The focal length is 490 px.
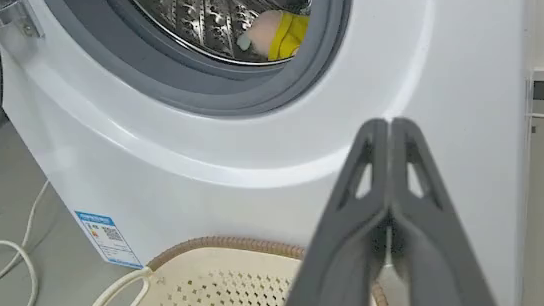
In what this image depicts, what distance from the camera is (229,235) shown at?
2.084 ft

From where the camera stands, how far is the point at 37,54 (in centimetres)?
60.0

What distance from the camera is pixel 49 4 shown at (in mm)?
537

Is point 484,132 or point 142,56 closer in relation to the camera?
point 484,132

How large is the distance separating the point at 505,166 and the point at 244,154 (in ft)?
0.912

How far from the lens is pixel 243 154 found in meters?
0.552

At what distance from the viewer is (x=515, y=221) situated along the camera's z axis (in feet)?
1.361

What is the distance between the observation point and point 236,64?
1.935 feet

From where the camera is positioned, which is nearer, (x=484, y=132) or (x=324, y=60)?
(x=484, y=132)

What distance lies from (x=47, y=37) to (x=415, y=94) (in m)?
0.413

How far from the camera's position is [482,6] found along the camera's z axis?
30.7cm

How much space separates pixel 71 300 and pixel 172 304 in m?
0.272

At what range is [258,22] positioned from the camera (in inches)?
26.22

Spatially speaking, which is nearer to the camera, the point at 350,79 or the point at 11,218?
the point at 350,79

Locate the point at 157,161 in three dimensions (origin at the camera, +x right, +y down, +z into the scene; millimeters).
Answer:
(-129, 8, 606)

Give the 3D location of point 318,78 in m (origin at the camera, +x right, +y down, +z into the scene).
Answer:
(0.041, -0.068, 0.444)

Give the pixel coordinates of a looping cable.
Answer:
[35, 285]

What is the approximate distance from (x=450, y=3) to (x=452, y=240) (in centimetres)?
28.6
